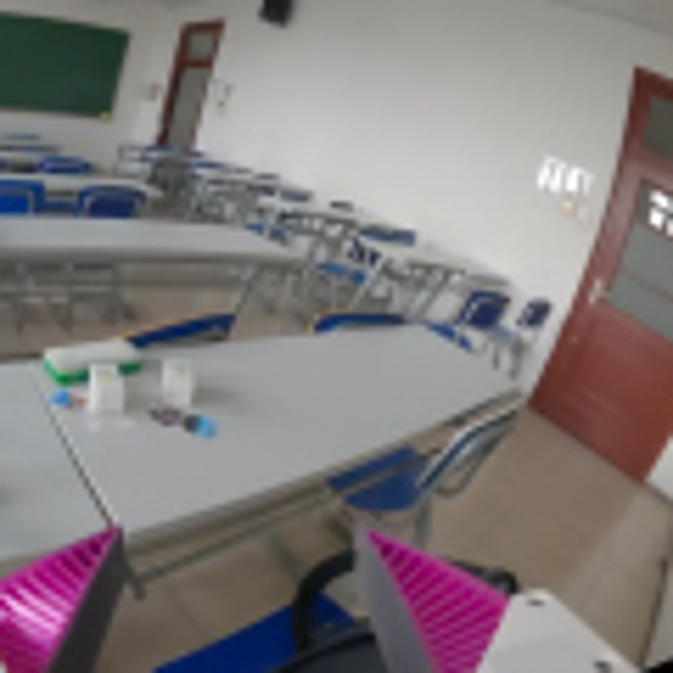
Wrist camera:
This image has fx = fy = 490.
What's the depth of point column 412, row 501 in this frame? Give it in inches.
47.4 in
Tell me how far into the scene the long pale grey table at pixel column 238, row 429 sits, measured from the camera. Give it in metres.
0.738 m
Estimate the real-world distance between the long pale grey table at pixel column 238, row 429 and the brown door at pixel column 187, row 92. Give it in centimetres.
674.1 cm
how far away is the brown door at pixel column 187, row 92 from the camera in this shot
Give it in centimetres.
611.8 cm
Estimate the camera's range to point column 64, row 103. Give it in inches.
227.7 in
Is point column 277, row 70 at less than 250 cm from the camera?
No
